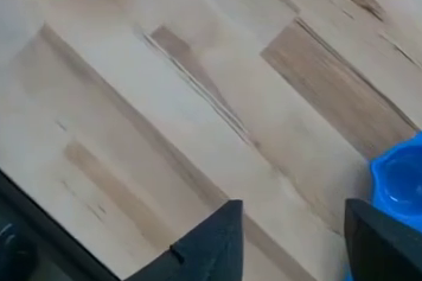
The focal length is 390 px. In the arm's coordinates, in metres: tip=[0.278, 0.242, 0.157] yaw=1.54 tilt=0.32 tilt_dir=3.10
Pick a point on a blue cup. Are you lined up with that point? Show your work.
Blue cup: pixel (412, 182)
Where the gripper would land: (276, 167)
Gap right in the picture ≈ 0.093 m
Gap up in the picture ≈ -0.008 m
Picture right, in the arm's axes = (cos(yaw), sin(yaw)) = (cos(1.54), sin(1.54)) = (0.031, 1.000)
Picture up, in the arm's axes = (-sin(yaw), cos(yaw)) = (-1.000, 0.031)
Move = gap right × picture right + gap up × picture up = 0.093 × (0.031, 1.000) + (-0.008) × (-1.000, 0.031) = (0.011, 0.093) m
Goal = tip + move = (0.278, 0.242) + (0.011, 0.093) = (0.289, 0.335) m
Length of the move = √(0.011² + 0.093²) = 0.094 m
Lined up (within 0.02 m)? 0.094 ≥ 0.02, so no
